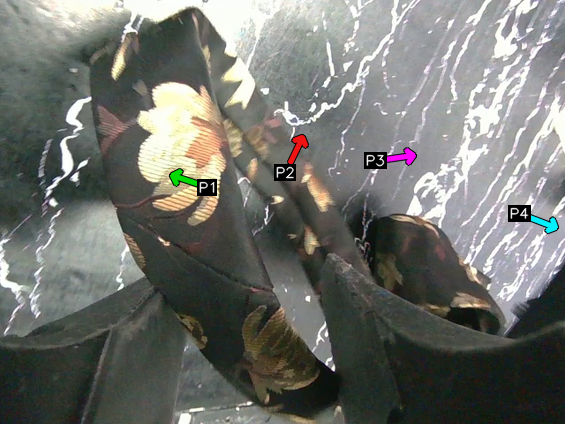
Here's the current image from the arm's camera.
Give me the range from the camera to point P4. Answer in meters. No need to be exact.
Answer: Around 0.50 meters
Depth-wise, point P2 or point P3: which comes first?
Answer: Point P2
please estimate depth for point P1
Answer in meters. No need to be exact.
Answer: Around 0.10 meters
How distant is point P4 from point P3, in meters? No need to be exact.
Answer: Around 0.34 meters
